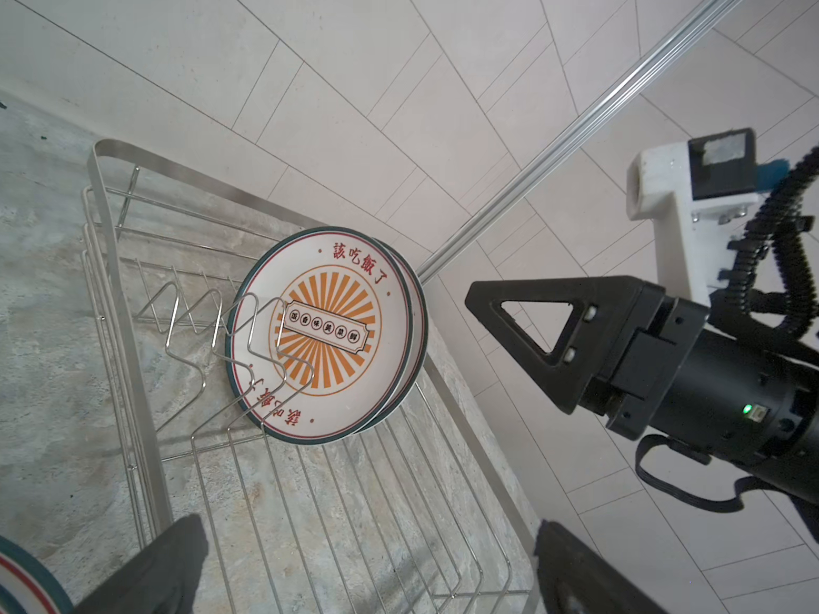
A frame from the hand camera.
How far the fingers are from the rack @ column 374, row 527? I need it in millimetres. 302 mm
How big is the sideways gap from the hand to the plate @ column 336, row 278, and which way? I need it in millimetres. Left 28 mm
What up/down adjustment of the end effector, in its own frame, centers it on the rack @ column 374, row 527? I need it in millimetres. Down 242 mm
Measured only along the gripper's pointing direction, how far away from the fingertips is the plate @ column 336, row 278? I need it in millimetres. 250 mm
